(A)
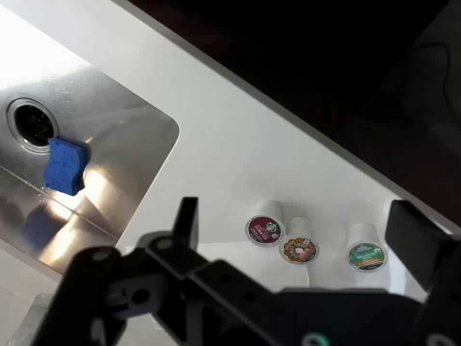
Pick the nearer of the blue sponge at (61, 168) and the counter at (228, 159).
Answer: counter
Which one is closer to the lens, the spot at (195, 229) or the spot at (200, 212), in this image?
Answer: spot at (195, 229)
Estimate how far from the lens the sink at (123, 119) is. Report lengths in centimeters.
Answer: 65.3
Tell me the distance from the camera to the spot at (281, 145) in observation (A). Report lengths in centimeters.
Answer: 42.8
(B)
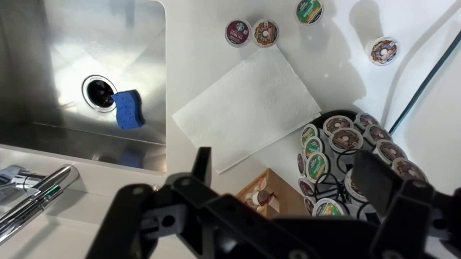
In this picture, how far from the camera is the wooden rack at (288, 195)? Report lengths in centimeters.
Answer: 60.0
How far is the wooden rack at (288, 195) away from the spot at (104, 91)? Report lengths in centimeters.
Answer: 62.1
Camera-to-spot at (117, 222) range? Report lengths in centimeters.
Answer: 8.9
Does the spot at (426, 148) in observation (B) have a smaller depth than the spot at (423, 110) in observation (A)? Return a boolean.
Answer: True
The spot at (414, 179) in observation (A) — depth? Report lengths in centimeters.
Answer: 131.3
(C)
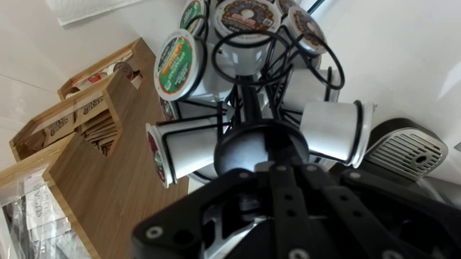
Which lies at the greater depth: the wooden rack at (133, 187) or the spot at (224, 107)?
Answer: wooden rack at (133, 187)
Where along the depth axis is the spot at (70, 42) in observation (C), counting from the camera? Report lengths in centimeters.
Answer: 45.4
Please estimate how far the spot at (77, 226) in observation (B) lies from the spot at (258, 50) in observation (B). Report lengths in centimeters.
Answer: 61.7
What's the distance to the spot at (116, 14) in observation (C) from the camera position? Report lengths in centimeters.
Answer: 43.0
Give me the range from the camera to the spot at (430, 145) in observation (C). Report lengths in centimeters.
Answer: 60.9
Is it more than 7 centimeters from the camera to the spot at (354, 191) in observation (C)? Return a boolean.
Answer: True
